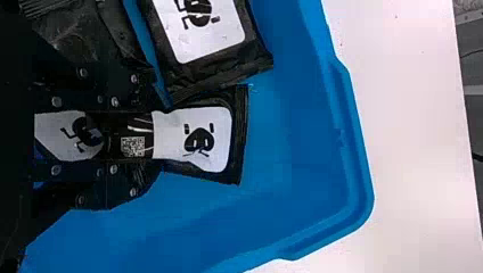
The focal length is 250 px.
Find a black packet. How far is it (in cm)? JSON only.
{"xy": [206, 59], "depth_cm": 19.3}
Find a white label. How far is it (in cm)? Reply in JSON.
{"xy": [202, 24], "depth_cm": 18.5}
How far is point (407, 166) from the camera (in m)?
0.278
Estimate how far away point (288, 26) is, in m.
0.176
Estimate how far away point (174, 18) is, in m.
0.180
